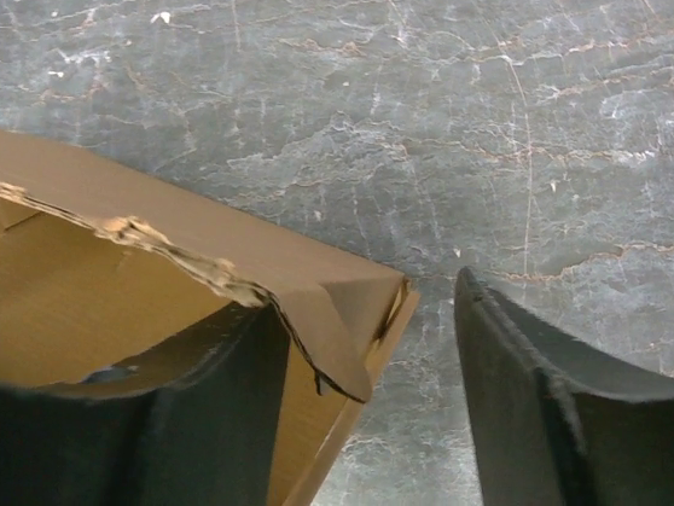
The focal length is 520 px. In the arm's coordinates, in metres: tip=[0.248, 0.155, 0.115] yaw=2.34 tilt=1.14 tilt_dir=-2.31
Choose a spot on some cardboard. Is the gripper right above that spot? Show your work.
Cardboard: at (51, 269)
Spot straight below the gripper: (403, 304)
Gap right in the image ≈ -0.152 m
Gap up in the image ≈ 0.014 m
Image right, in the arm's axes = (cos(yaw), sin(yaw)) = (cos(2.34), sin(2.34)) = (-0.696, 0.718)
Image up, in the arm's axes = (-sin(yaw), cos(yaw)) = (-0.718, -0.696)
Move = gap right · image right + gap up · image up = -0.152 · (-0.696, 0.718) + 0.014 · (-0.718, -0.696) = (0.096, -0.119) m
Goal = tip + move = (0.248, 0.155) + (0.096, -0.119) = (0.344, 0.036) m
Distance to move = √(0.096² + (-0.119)²) = 0.153 m
Lined up (within 0.02 m)? 0.153 ≥ 0.02, so no
